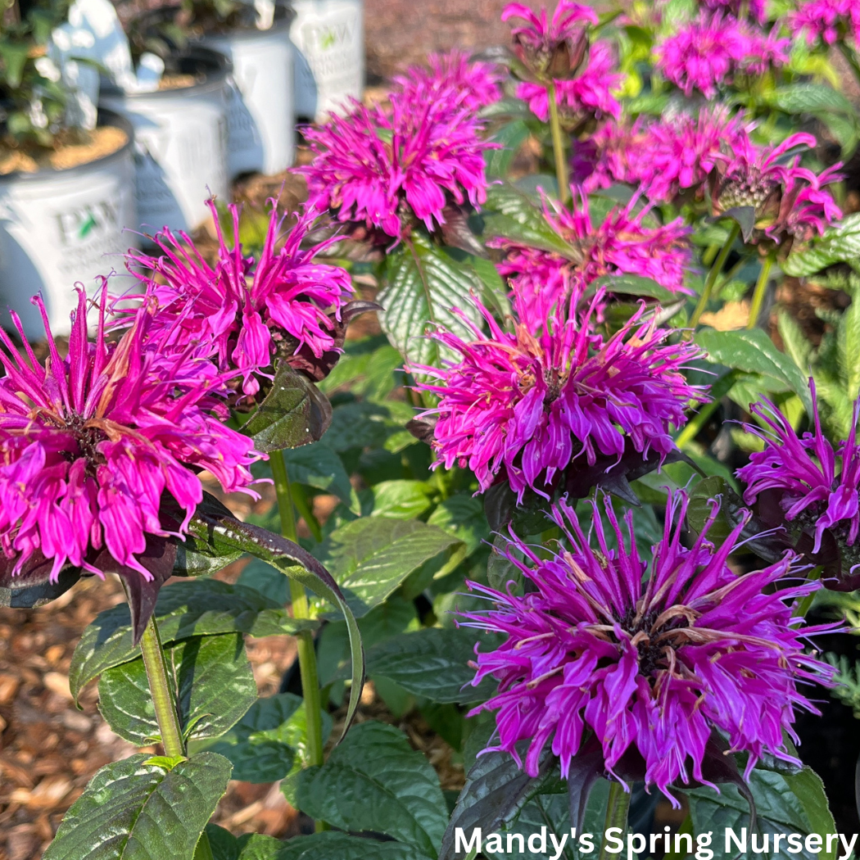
- How far off is the plant pot rim at (182, 91) from whoever took this picture in meters? Digits only.
= 1.73
- quick check: the point at (76, 6) or the point at (802, 197) closer to cam?
= point at (802, 197)
- Looking at this photo, what's the depth of the white nursery pot at (179, 142) in meters? Digits only.
= 1.76
- how far away is the point at (439, 207) from the camera in this shot
I need it in meters. Digits only.
= 0.80
- How far back from the lens is the point at (70, 256) in meters? Digits only.
= 1.56
- For the log: distance between the plant pot rim at (182, 91) and the white nursery pot at (179, 142) in meters? Digits only.
= 0.07
- I'm wondering how far the point at (439, 207) is from the point at (802, 197). I need it in meters. Digits only.
= 0.25
